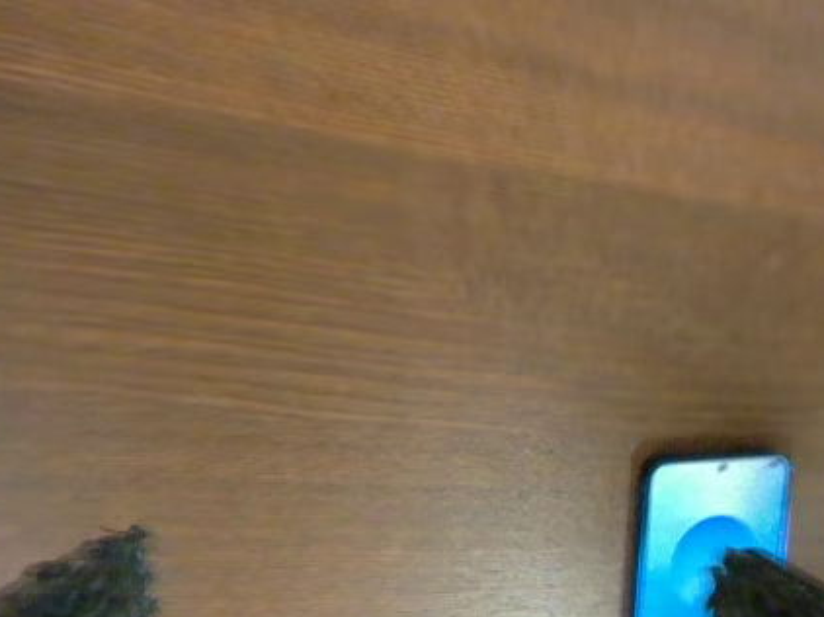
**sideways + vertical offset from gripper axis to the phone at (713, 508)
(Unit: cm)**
Right by 12.1 centimetres, down by 11.5 centimetres

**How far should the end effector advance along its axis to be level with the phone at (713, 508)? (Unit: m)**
0.153 metres

